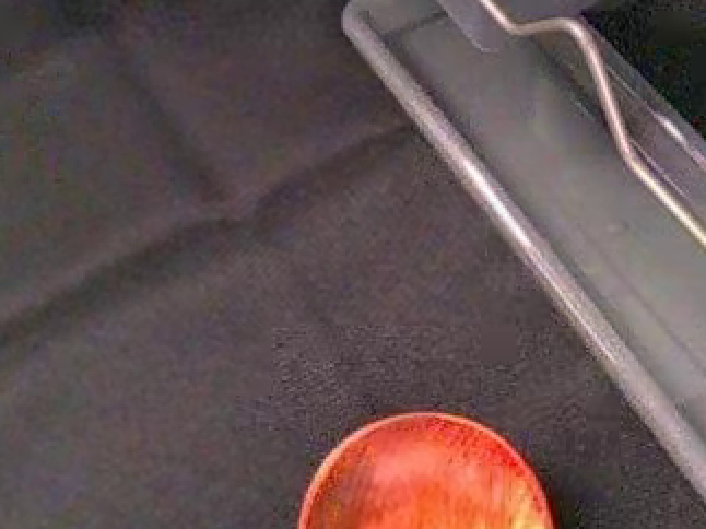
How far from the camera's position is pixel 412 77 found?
0.291 metres

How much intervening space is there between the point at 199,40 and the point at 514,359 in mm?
173

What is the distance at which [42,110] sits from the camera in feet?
1.050

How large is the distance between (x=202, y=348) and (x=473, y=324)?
83 mm

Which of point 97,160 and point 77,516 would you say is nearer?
point 77,516

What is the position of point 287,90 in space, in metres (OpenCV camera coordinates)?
(-0.024, -0.063, 0.313)

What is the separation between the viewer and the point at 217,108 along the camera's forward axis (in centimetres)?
31.2

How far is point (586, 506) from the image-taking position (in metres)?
0.230

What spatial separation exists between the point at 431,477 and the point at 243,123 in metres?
0.149

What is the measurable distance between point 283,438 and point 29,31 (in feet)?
0.661

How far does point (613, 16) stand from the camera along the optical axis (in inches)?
12.33

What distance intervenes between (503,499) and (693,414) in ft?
0.189

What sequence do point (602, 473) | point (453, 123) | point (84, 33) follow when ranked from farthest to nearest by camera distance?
point (84, 33) > point (453, 123) > point (602, 473)

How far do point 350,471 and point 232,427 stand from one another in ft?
0.155

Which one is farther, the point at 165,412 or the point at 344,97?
the point at 344,97

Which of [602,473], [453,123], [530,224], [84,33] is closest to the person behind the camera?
[602,473]

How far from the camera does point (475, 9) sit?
0.238 metres

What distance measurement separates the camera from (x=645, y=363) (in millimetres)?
237

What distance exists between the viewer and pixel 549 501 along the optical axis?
23.1cm

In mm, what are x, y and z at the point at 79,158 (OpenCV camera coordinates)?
(-98, -38, 307)

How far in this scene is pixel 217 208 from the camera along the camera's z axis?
11.45 inches

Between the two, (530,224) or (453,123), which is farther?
(453,123)

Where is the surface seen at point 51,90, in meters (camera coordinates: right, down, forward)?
(-0.114, -0.066, 0.325)
